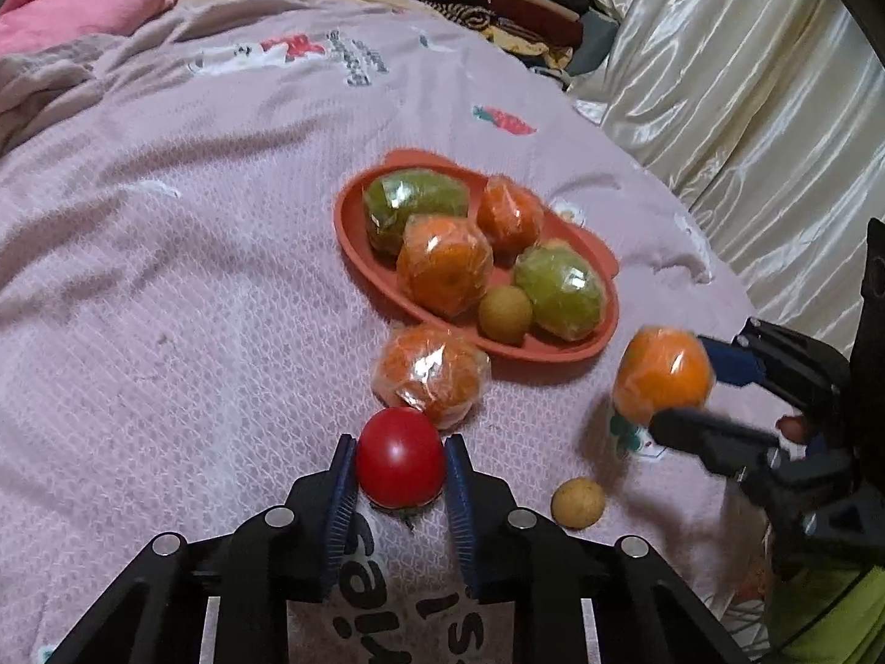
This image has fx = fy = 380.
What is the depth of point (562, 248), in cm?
16.9
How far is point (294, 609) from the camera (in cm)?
9.6
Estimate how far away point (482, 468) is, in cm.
14.1
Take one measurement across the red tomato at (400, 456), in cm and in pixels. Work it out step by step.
Actual span ≈ 3.2 cm
Opposite edges: (398, 407), (403, 509)
Span in pixels = √((403 − 398)² + (509 − 407)²) = 102 px
